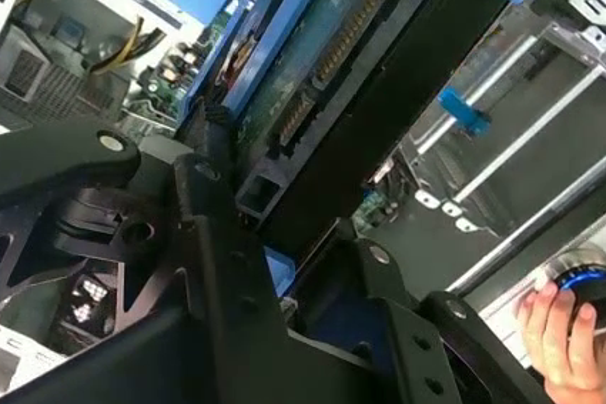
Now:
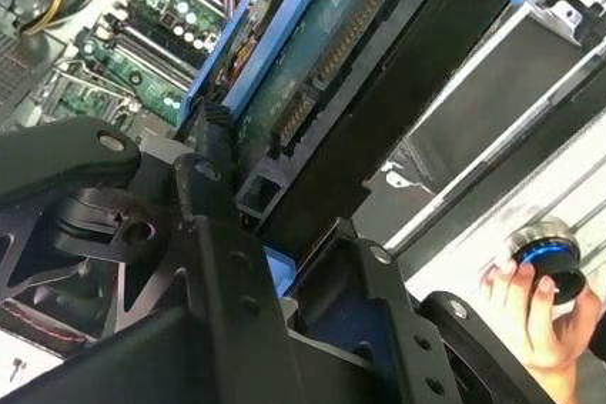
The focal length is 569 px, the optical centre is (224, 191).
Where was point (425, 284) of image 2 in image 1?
hidden
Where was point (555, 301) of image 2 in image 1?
[595, 327]
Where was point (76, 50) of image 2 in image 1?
[139, 88]
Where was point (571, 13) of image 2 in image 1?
out of view
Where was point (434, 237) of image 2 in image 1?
[500, 279]
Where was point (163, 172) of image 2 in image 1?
on the gripper
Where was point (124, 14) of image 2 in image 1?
[192, 58]
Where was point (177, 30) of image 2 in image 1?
hidden
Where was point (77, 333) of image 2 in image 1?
hidden
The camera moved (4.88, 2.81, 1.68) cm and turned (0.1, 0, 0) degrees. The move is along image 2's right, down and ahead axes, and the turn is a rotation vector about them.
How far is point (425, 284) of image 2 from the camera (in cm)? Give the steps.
In image 1: hidden, so can't triangulate
Estimated depth ≈ 58.5 cm
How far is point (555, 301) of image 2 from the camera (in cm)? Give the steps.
In image 1: (595, 327)
Lens distortion: too large to triangulate
Estimated depth ≈ 52.4 cm
